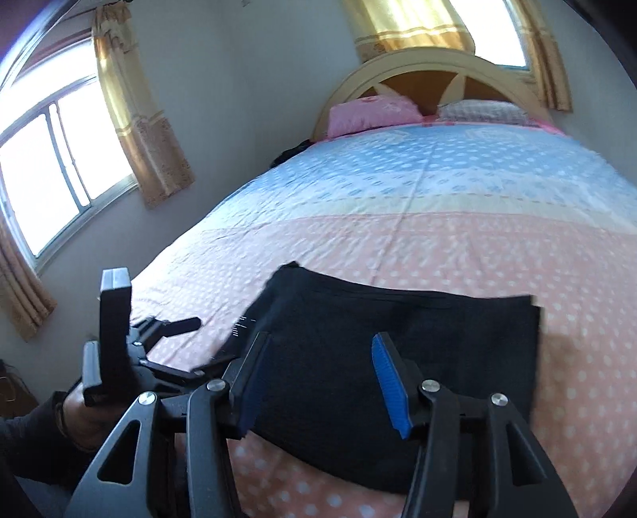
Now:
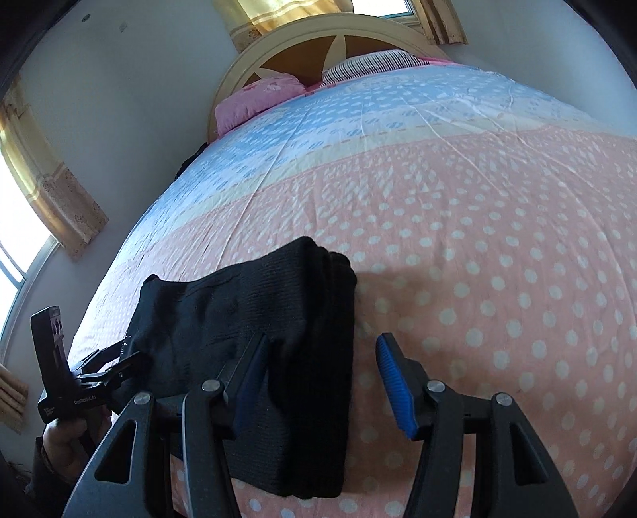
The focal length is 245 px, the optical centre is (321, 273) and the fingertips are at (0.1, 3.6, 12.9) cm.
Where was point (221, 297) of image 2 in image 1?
[434, 322]
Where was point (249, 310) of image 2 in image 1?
[477, 344]
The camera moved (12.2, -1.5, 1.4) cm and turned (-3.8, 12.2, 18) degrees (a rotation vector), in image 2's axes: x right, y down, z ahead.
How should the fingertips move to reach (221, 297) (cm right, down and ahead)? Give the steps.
In image 1: (434, 322)
Lens distortion: too large to triangulate
Depth by eye ≈ 17.6 cm
Right of the camera ≈ -7.6 cm
Down from the camera ≈ 1.9 cm
Offset = (right, down, depth) - fingertips = (-7.6, 1.9, 17.6) - (0.1, 3.6, 12.9) = (-7.7, -1.7, 4.7) cm
Between the fingers? no
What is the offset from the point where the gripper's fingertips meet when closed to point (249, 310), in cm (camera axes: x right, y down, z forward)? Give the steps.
In image 1: (477, 344)
Lens distortion: too large to triangulate
Depth by eye ≈ 15.0 cm
Right of the camera ≈ -4.6 cm
Down from the camera ≈ 2.4 cm
Offset = (right, down, depth) - fingertips = (-4.6, 2.4, 15.0) - (0.1, 3.6, 12.9) = (-4.7, -1.2, 2.1) cm
Between the fingers? no
